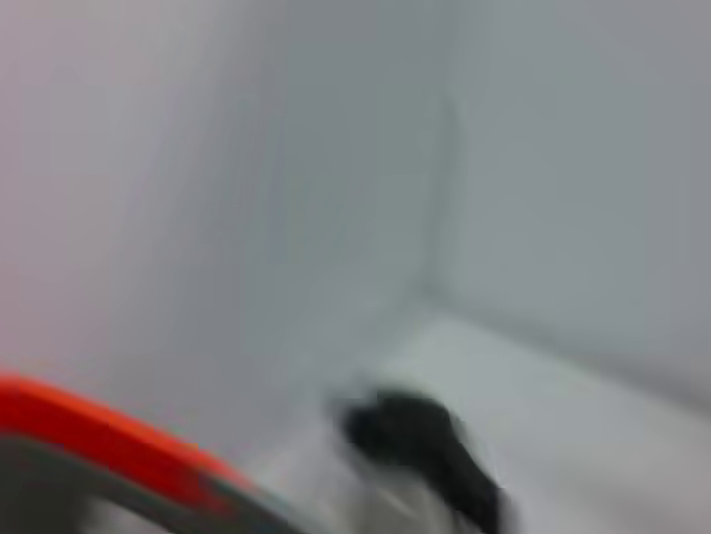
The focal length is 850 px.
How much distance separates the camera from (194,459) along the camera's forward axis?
0.34 meters

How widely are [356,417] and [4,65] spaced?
0.27m

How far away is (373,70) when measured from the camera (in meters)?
0.68

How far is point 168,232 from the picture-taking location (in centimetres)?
51.4

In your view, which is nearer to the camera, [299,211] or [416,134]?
[299,211]

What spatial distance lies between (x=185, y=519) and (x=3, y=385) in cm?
10.0

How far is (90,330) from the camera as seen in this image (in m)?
0.48

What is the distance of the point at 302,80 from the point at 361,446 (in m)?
0.26

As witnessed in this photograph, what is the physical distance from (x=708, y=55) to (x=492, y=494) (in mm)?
451

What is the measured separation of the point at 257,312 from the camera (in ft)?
2.10

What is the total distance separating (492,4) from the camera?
2.617 ft

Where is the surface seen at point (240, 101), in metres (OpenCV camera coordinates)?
(-0.072, -0.105, 0.536)

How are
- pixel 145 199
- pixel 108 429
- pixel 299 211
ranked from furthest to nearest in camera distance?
1. pixel 299 211
2. pixel 145 199
3. pixel 108 429

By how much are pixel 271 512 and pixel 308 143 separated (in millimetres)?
351

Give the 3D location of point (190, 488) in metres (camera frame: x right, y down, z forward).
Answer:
(-0.066, 0.089, 0.345)

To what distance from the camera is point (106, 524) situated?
37.7cm

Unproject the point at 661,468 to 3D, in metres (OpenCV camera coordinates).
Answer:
(0.252, 0.167, 0.709)

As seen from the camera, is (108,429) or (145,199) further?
(145,199)

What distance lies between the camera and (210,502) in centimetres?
34.2

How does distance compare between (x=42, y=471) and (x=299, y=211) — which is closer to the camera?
(x=42, y=471)

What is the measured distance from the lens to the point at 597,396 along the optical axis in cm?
78.9

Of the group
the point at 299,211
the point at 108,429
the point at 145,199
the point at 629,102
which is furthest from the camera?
the point at 629,102

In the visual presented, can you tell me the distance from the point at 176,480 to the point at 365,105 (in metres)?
0.41
